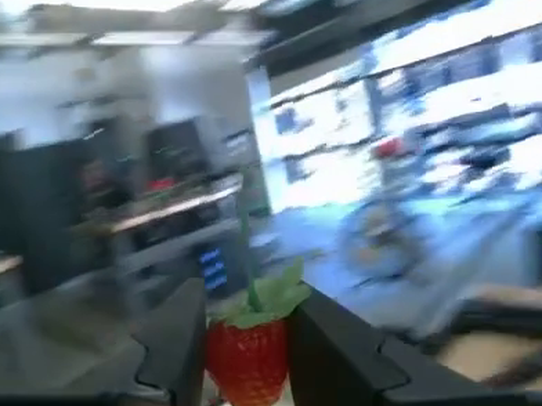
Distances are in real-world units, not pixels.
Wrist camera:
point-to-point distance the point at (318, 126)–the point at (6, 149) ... 2.8 meters
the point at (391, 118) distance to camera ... 4.2 meters
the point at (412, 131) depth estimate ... 4.1 meters
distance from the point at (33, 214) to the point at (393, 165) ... 3.1 meters
